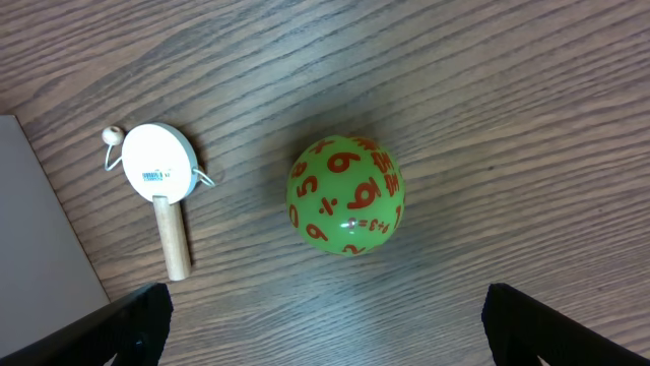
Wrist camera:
For the green numbered ball, the stationary target, which direction must the wooden handle be moved horizontally in the image?
right

Is the green numbered ball narrow enough to fit between the fingers when they open to 4 cm? Write 1 for yes and 0 for no.
0

